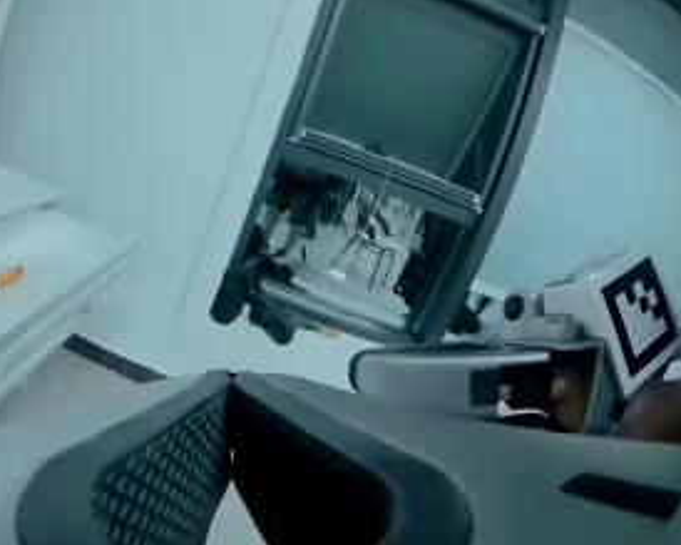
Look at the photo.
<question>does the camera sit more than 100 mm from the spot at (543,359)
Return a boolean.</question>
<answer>True</answer>
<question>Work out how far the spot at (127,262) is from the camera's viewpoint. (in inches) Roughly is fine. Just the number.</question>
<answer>33</answer>
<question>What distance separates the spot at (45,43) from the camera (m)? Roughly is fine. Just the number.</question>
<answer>0.86</answer>
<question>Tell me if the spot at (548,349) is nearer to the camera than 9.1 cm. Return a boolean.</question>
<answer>False</answer>
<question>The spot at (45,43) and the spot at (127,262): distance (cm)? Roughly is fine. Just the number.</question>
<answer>90</answer>
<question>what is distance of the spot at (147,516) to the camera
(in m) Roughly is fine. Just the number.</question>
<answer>0.07</answer>
